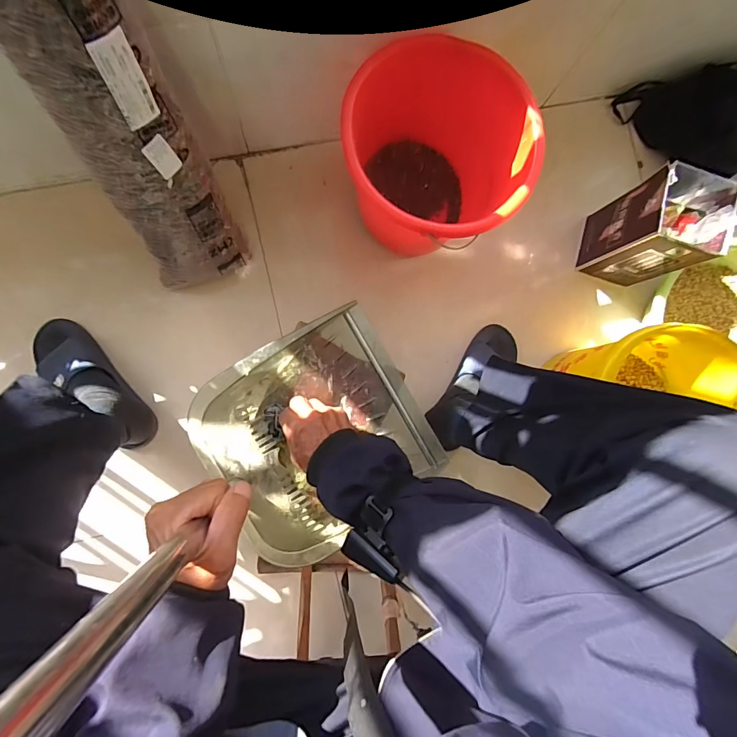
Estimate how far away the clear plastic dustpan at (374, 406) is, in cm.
53.7
